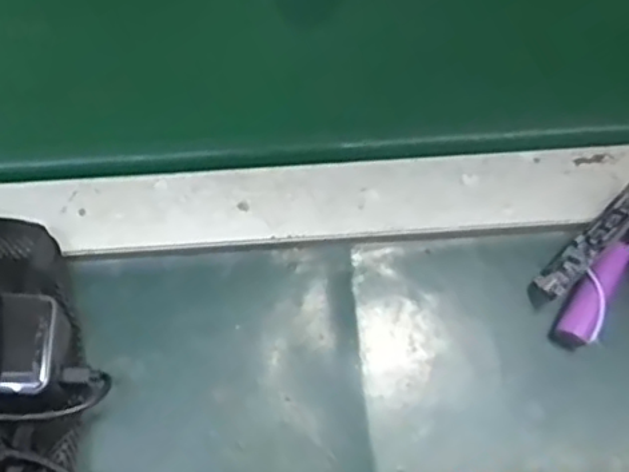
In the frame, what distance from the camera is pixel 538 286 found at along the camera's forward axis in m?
0.46

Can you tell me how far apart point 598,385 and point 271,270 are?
0.655ft

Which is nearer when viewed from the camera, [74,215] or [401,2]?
[74,215]

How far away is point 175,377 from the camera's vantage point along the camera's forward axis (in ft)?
1.40

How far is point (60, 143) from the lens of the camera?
47.8cm

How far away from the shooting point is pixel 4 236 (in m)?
0.43

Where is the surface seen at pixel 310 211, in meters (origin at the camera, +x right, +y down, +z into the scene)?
(-0.004, -0.014, 0.471)

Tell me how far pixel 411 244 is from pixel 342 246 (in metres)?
0.04

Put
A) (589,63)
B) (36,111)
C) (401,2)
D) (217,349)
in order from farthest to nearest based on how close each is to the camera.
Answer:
(589,63) → (401,2) → (36,111) → (217,349)

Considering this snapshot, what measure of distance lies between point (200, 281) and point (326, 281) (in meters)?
0.08

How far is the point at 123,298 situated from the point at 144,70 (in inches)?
6.40

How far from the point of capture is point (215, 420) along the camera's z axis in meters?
0.42

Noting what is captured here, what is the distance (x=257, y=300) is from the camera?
1.483 ft

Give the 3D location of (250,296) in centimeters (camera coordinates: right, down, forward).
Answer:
(-4.0, 3.7, 45.2)

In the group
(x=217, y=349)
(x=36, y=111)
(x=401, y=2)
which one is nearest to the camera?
(x=217, y=349)

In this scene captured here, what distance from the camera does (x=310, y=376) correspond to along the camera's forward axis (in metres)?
0.44

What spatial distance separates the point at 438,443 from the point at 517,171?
0.17m

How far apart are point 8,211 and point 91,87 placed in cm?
10.4

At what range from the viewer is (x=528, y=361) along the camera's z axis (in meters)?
0.45

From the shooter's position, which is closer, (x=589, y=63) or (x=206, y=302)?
(x=206, y=302)

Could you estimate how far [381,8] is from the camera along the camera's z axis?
1.783 ft

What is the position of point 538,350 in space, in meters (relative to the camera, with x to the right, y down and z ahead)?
(0.128, 0.068, 0.457)

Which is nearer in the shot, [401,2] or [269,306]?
[269,306]
